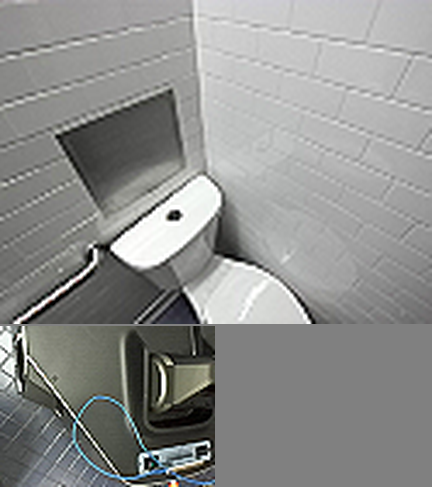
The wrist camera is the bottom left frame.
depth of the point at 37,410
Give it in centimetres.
It's about 71.3cm away.
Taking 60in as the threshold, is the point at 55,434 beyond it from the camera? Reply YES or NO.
NO
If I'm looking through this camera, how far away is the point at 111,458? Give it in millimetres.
Depth: 481mm.
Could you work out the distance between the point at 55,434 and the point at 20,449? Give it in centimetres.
It's about 10.8cm.
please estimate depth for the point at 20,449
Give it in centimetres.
Estimated at 70.8cm.
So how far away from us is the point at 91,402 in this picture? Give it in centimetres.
The depth is 46.5cm.
